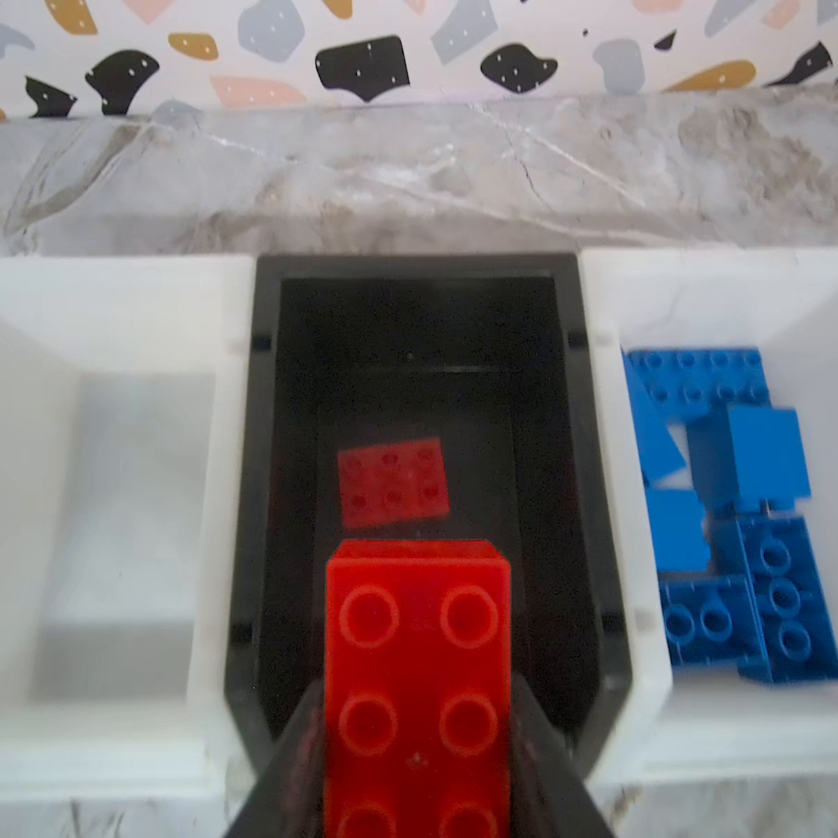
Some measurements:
Q1. If you rotated this photo by 180 degrees, would the blue cube lego near (746,452) be the higher of the two, compared with the red lego near (416,598)?
A1. no

Q2. Would a gripper moving from the blue cube lego near (746,452) to the red lego near (416,598) need to go rightward in the frame?
A2. no

Q3. From the viewpoint of someone looking back toward the camera, is the red lego near (416,598) right of the blue cube lego near (746,452)?
A3. yes

Q4. If the photo were flipped upside down, which of the blue cube lego near (746,452) or the red lego near (416,598) would end up nearer the top edge?
A4. the red lego

Q5. If a point cloud filter discards everything beyond a cutoff distance, which of the blue cube lego near (746,452) or the red lego near (416,598) could survive while the other is cut?
A5. the red lego

